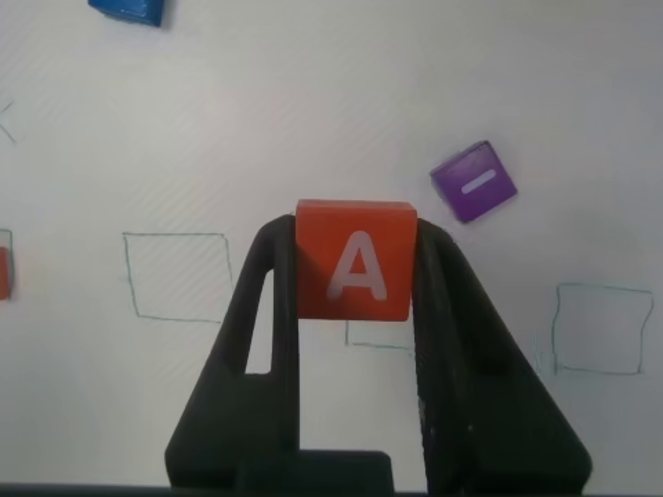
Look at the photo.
> distance camera the purple block
Give it in cm.
About 21.2cm.
> What does the purple block measure across in cm?
About 3.0cm.
